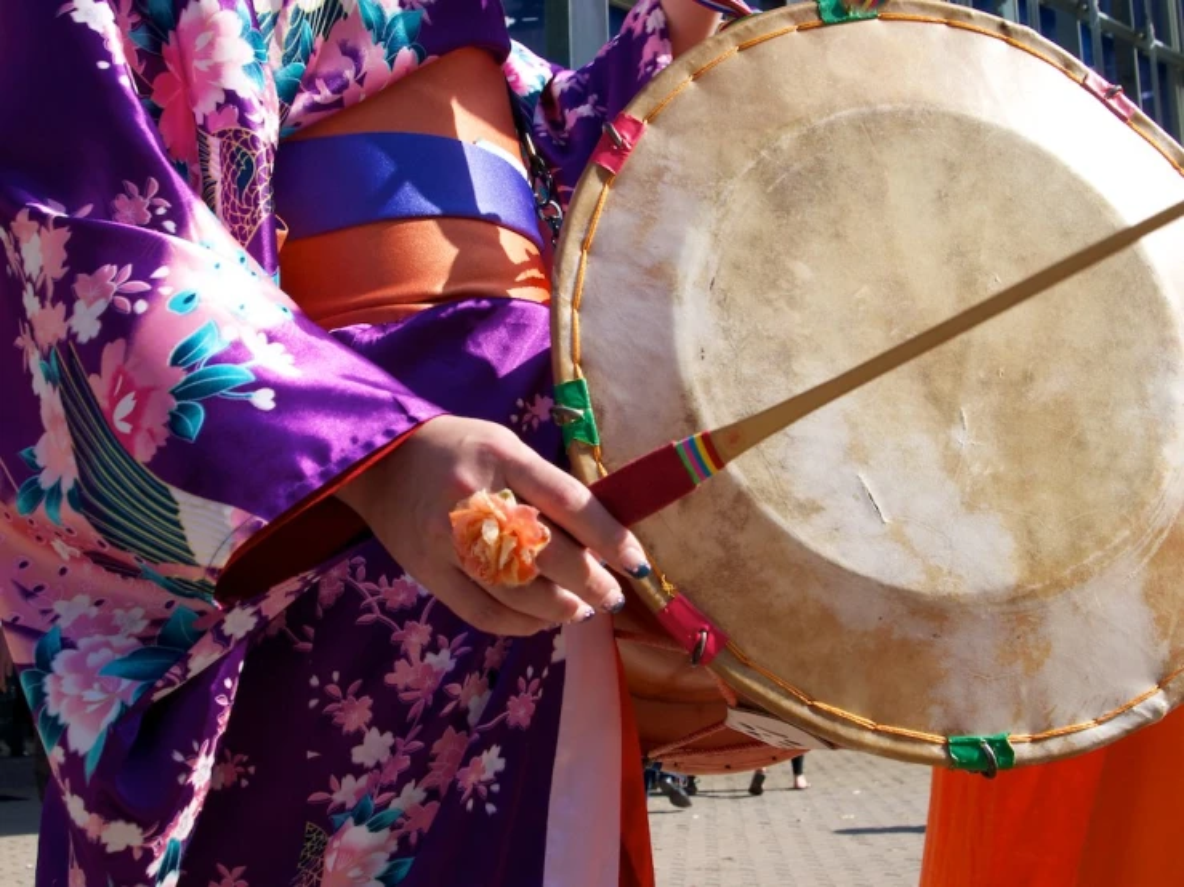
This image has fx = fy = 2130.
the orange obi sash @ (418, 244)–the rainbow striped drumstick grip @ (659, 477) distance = 0.34m
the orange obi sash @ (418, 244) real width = 0.20m
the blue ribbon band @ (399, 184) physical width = 0.06m
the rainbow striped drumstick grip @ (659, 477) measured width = 0.03m
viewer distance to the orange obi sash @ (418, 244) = 1.46m
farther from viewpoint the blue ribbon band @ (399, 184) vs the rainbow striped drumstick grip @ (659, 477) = the blue ribbon band
